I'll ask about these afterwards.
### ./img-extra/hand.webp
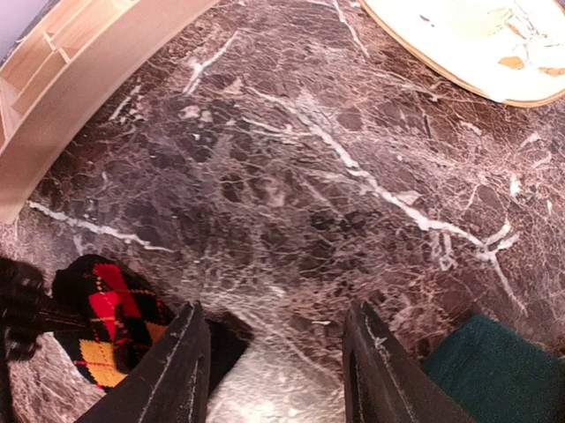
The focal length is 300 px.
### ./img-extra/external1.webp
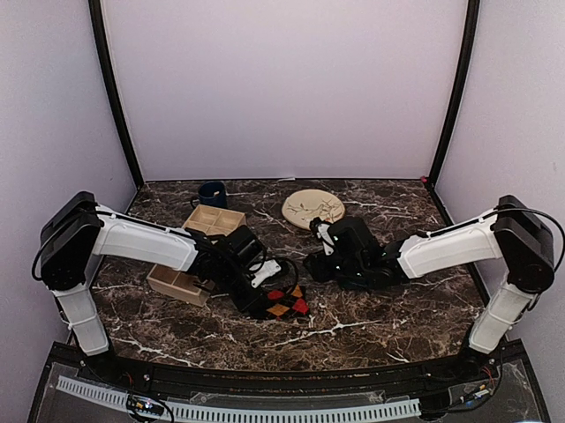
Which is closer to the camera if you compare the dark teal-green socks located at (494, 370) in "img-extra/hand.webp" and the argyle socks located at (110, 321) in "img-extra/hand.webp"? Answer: dark teal-green socks
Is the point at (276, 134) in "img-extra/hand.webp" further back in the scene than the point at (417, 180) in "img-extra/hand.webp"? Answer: yes
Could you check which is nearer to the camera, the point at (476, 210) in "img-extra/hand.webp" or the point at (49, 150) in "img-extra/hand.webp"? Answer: point at (476, 210) in "img-extra/hand.webp"
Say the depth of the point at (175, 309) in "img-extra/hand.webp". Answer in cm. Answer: 17
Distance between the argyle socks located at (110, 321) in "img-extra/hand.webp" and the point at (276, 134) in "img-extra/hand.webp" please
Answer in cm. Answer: 15
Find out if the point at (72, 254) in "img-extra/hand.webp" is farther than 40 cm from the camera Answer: no
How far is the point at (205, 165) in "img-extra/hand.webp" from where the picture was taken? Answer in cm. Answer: 19
